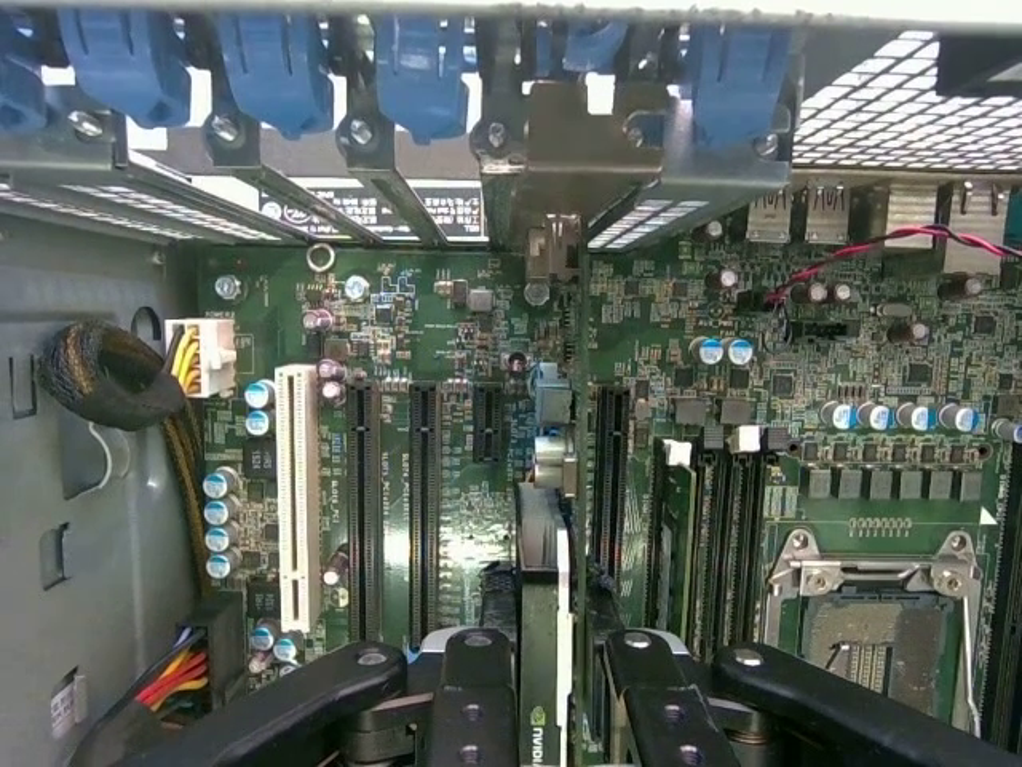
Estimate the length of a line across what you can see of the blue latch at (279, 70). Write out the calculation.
Physical span ≈ 1.2 cm
Edge pixels: (228, 82), (320, 61)
Span in pixels = sqrt((320 - 228)^2 + (82 - 61)^2) = 94 px
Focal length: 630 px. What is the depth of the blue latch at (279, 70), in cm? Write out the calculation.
Depth = focal length * physical span / span in pixels = 630 * 1.2 / 94 = 8.0 cm
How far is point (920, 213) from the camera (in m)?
0.177
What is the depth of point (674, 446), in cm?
19.3
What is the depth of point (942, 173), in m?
0.169
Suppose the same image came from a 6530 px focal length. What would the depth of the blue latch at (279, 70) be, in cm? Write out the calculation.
Depth = focal length * physical span / span in pixels = 6530 * 1.2 / 94 = 83.4 cm
